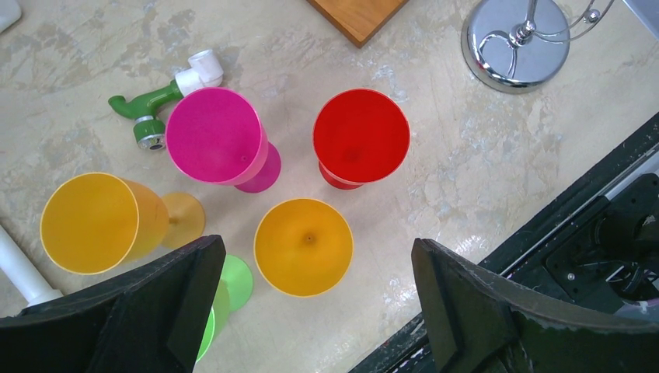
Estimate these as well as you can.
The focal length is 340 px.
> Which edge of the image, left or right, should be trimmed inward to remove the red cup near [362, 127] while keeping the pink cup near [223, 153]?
Right.
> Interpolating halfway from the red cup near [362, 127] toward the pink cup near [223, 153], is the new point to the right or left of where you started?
Left.
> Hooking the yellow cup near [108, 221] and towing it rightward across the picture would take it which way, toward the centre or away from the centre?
Toward the centre.
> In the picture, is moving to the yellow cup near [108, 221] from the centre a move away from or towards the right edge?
Away from.
